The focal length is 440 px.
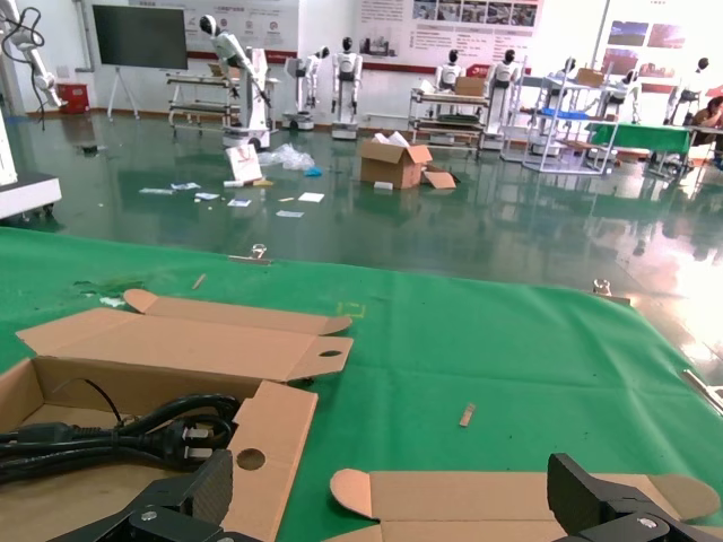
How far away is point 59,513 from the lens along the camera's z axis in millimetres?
315

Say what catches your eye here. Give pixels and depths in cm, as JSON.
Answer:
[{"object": "plain lid", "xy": [531, 497], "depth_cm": 35.6}, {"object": "holed box", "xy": [272, 434], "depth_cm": 33.0}]

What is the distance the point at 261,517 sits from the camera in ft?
0.873

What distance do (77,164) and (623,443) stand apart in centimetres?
485.4

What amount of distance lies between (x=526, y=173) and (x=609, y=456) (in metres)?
4.961

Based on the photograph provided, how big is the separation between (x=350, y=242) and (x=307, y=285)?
231.7 centimetres

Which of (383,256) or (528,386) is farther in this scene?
(383,256)

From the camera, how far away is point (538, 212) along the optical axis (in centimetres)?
378.4

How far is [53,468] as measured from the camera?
0.337m

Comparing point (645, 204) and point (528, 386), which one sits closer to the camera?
point (528, 386)

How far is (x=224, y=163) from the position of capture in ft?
14.948

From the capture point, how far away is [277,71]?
19.057ft

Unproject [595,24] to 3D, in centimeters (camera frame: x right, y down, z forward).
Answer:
(275.4, -296.7, 519.4)

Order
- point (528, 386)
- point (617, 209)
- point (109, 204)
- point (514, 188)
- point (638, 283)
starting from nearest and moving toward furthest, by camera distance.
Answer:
point (528, 386) < point (638, 283) < point (109, 204) < point (617, 209) < point (514, 188)

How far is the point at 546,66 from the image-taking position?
5.463m

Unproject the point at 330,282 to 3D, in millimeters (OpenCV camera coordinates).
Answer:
(-53, 14, 706)

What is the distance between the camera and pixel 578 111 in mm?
5011

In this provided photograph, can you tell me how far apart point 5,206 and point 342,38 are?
454.1 cm
